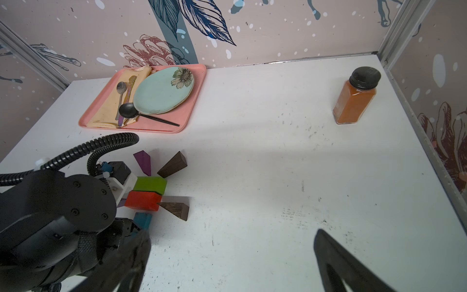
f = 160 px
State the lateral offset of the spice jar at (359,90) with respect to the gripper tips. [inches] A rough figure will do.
9 to the right
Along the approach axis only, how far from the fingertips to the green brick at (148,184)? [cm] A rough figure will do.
21
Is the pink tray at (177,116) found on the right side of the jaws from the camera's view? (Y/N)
N
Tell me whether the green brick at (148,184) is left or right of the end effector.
left
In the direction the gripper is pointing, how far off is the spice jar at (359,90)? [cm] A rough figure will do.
24
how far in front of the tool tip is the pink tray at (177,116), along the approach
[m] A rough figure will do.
0.38
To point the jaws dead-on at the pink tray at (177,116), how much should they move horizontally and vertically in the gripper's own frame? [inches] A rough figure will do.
6 to the left and 2 down
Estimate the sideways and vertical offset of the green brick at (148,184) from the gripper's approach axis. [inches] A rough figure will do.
7 to the left and 5 down
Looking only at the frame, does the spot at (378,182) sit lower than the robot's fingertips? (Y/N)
N
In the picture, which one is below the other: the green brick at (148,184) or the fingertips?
the fingertips
